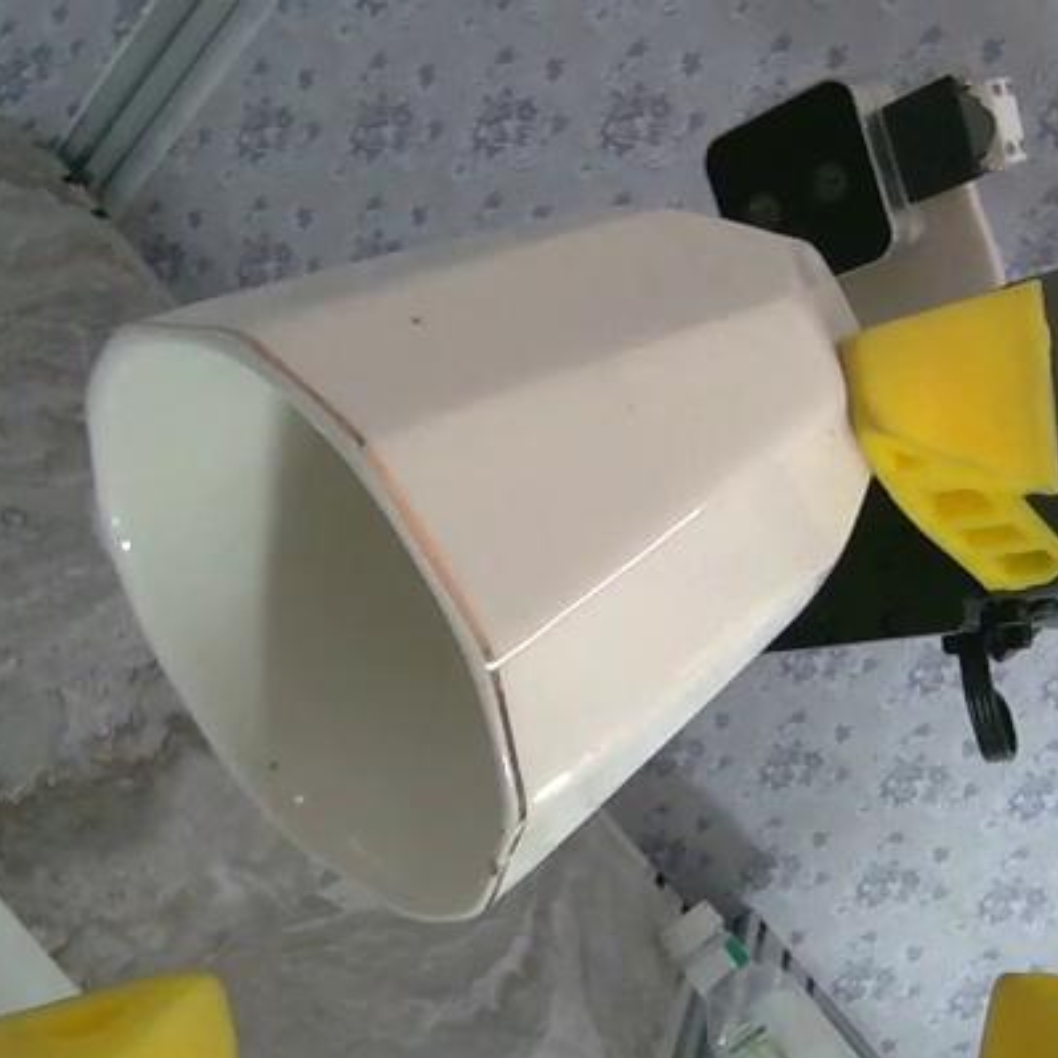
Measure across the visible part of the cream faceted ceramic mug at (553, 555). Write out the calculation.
Actual size ≈ 10.8 cm
Edge pixels: (155, 652), (865, 480)
Size in the image = √((865 − 155)² + (652 − 480)²) = 731 px
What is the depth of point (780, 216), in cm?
24.4
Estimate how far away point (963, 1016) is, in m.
0.79
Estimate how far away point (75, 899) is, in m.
0.39
